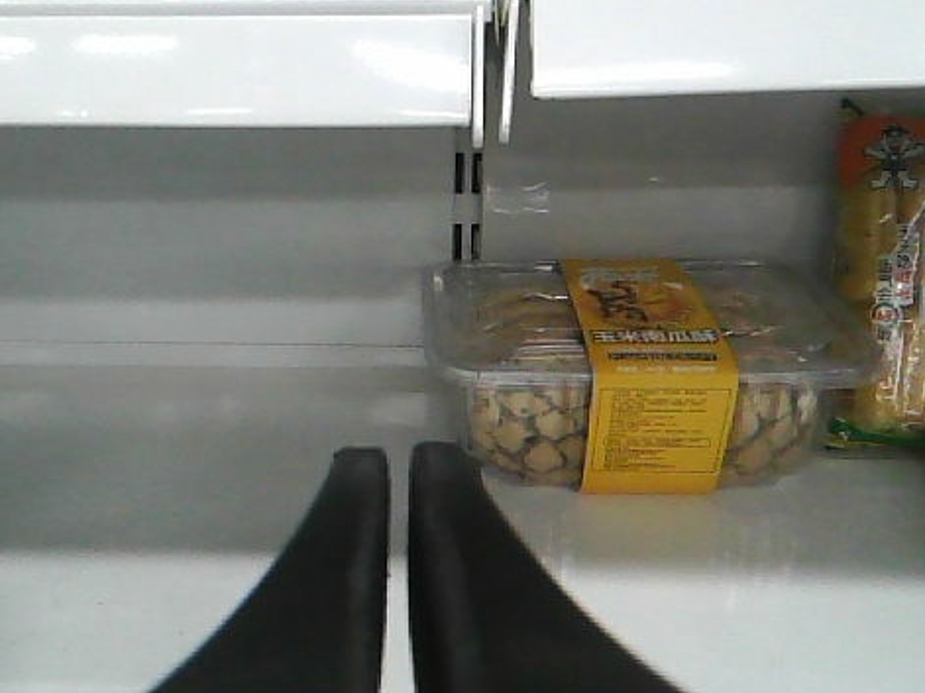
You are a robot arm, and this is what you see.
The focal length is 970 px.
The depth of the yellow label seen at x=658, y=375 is 49.3cm.
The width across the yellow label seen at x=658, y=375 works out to 7.1cm.
